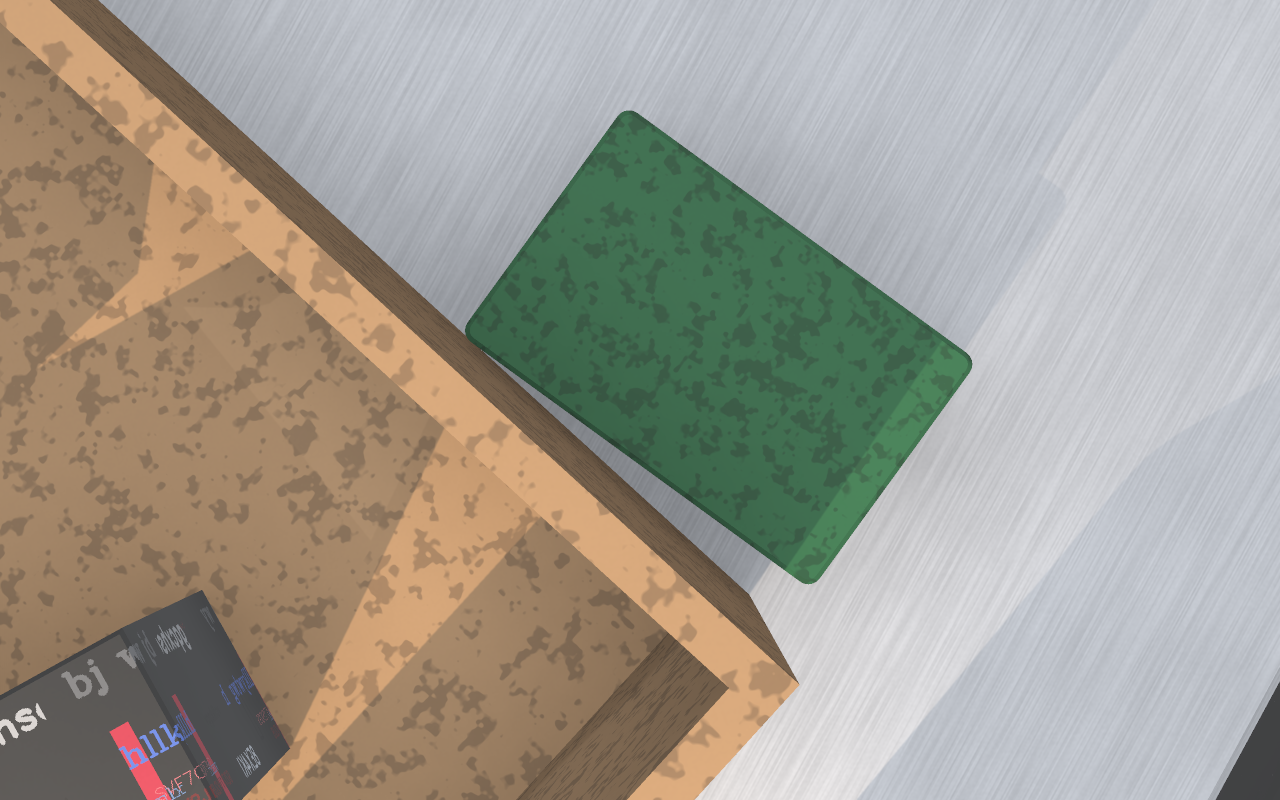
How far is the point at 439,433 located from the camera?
560 mm

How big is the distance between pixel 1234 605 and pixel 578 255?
0.16 metres

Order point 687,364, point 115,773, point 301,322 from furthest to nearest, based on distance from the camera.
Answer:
point 301,322 → point 687,364 → point 115,773

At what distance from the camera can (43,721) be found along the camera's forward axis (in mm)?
471

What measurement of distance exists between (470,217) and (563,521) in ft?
0.59

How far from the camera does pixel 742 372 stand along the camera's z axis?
1.724 feet

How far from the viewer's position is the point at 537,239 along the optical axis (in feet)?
1.72

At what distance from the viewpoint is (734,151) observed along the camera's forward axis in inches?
22.17

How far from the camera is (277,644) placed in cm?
56.0

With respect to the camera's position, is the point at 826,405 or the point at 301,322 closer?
the point at 826,405

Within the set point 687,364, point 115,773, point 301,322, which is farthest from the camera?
point 301,322

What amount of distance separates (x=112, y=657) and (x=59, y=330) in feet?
0.36

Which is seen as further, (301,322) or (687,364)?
(301,322)

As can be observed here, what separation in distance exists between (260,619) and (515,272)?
0.10 m

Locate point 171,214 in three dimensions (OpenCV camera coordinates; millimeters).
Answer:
(-98, -39, 560)

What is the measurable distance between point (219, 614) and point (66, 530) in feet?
0.12

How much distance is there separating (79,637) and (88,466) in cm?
3.6

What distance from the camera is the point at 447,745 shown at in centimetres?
56.1

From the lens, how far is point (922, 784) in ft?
1.85

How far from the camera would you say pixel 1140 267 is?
564 mm

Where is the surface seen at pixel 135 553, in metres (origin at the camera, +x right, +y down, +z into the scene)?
(-0.105, 0.032, 0.560)

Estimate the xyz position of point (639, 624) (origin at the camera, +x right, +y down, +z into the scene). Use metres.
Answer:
(0.000, 0.047, 0.561)
